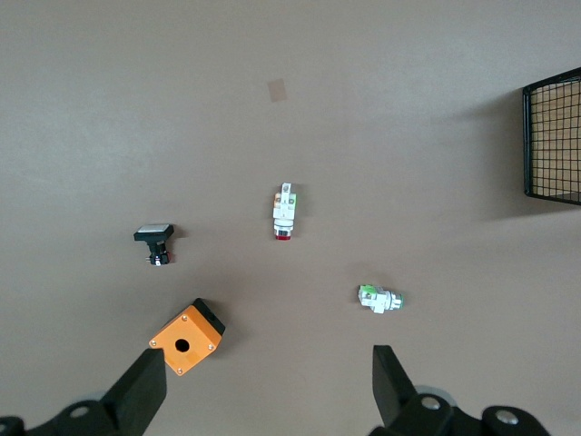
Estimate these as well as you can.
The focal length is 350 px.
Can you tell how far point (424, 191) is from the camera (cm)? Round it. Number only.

52

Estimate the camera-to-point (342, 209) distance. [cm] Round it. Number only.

53

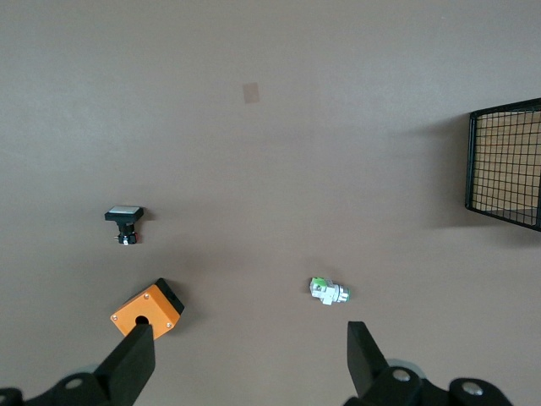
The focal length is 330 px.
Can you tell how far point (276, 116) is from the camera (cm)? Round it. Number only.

52

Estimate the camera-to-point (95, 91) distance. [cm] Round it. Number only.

51

